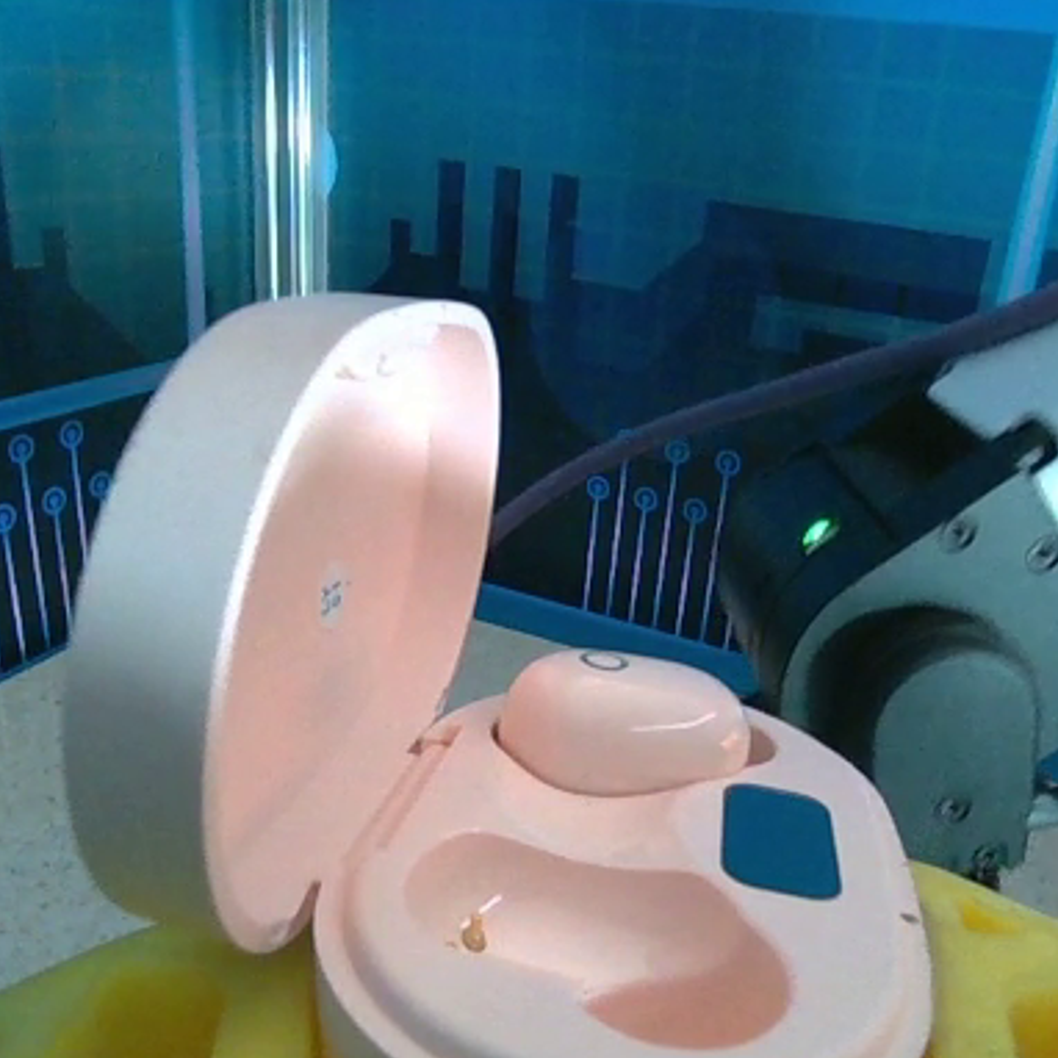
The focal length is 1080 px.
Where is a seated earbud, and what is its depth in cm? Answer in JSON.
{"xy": [599, 721], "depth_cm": 8.1}
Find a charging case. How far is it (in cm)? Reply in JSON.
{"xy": [630, 998], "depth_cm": 6.3}
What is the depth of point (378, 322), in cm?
6.4
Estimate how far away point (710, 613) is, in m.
0.766
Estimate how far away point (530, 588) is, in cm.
82.0
